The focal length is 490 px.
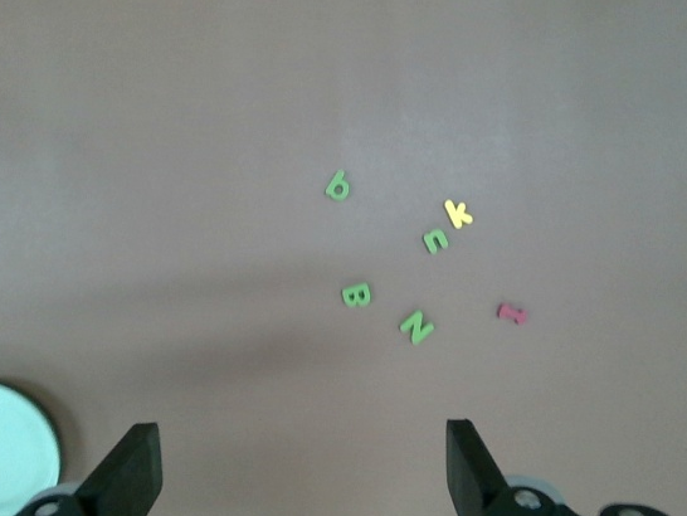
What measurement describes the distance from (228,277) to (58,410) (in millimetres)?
274

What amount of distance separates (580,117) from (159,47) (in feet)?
1.628

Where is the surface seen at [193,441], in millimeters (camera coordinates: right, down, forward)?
(-186, 226, 599)

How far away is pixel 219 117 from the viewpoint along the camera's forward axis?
1.850 feet

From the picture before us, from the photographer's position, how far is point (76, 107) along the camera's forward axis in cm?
56.4

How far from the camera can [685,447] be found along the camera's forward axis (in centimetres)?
59.7

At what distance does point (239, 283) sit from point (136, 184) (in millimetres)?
170

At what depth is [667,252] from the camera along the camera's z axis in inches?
22.65

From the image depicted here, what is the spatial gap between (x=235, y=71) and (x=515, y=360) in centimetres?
47.6

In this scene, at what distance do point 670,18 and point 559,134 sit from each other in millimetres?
178

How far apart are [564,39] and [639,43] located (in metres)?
0.086

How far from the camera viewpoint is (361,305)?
0.582 meters

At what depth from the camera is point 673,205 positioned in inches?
22.45

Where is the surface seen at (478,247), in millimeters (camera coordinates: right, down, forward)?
(159, -13, 576)

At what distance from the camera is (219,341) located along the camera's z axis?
0.588m

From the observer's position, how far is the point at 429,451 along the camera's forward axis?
59.9 cm

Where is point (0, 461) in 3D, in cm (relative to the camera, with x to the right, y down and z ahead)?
(-42.4, 25.1, 59.3)

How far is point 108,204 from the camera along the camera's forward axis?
574 millimetres
